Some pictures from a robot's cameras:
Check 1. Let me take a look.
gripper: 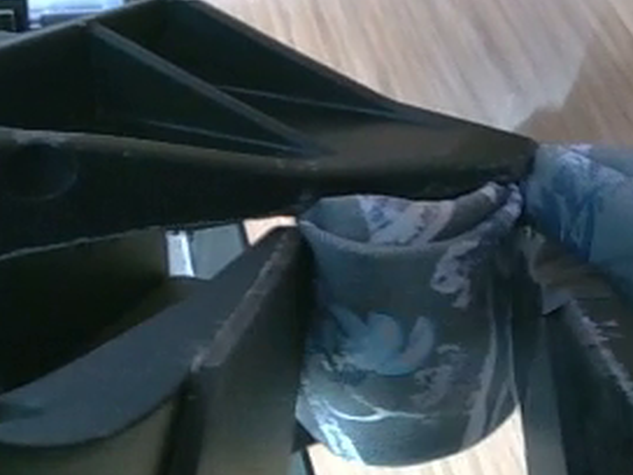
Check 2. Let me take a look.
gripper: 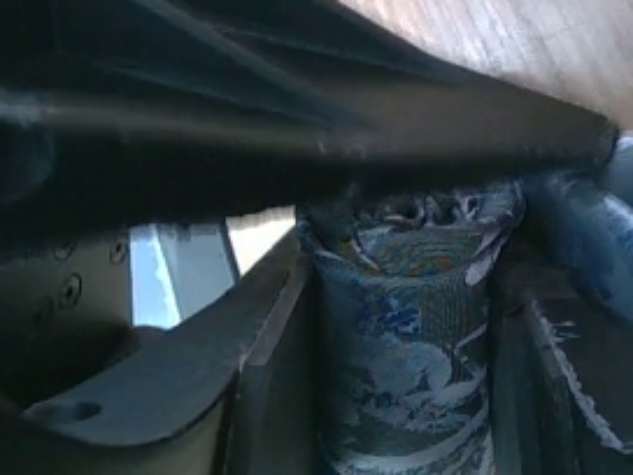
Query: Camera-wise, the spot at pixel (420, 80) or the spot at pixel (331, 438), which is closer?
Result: the spot at pixel (331, 438)
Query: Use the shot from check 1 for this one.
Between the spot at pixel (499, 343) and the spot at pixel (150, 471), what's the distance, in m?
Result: 0.078 metres
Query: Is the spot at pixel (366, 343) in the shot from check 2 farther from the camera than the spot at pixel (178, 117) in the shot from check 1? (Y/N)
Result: N
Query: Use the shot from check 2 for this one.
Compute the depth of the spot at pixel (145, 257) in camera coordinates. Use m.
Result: 0.493 metres
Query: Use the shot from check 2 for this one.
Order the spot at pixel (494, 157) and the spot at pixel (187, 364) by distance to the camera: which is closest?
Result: the spot at pixel (187, 364)
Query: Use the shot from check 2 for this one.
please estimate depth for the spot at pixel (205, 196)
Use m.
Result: 0.102 metres
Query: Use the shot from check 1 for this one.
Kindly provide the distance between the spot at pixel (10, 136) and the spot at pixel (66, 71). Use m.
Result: 0.034 metres
